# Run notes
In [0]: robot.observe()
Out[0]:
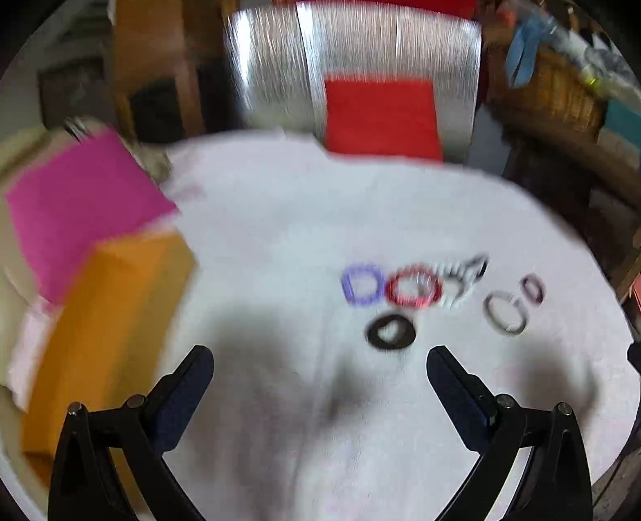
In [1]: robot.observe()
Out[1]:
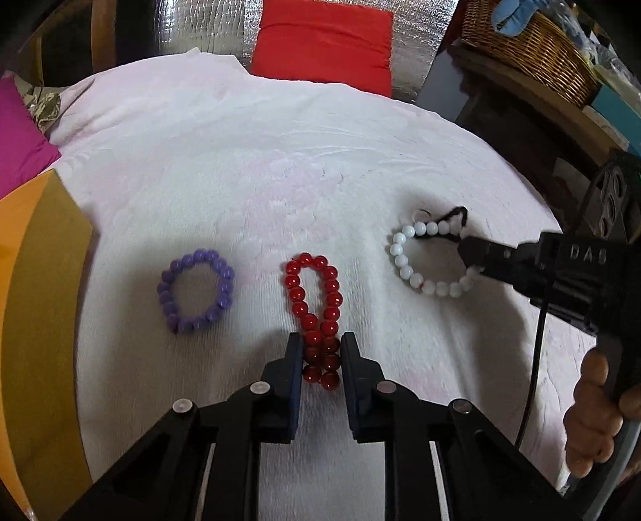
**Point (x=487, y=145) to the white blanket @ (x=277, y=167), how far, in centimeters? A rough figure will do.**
57

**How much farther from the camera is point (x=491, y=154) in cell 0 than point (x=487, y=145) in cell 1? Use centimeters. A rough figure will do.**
39

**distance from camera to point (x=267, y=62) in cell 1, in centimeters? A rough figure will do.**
49

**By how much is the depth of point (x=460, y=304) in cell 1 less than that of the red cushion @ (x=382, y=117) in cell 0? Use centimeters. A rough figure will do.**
57

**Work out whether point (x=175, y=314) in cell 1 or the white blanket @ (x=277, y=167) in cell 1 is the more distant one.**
white blanket @ (x=277, y=167) in cell 1

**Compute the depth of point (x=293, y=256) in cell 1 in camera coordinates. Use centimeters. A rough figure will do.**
16

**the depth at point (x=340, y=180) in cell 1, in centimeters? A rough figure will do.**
22

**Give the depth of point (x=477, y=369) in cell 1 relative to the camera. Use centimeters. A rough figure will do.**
13

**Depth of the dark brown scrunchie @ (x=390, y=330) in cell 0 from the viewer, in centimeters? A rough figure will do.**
24

